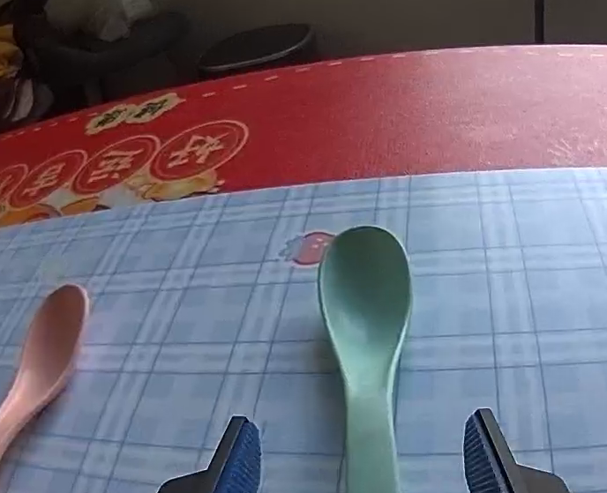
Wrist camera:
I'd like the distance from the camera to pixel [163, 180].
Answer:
0.351 m.
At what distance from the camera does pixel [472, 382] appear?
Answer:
0.176 m.
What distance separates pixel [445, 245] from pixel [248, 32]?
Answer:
1.041 m.
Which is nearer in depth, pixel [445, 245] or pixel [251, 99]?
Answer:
Pixel [445, 245].
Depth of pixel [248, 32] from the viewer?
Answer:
1.142 m.
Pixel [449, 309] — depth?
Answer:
0.205 m.
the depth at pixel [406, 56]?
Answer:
0.433 m.
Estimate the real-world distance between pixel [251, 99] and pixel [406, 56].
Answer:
0.133 m.
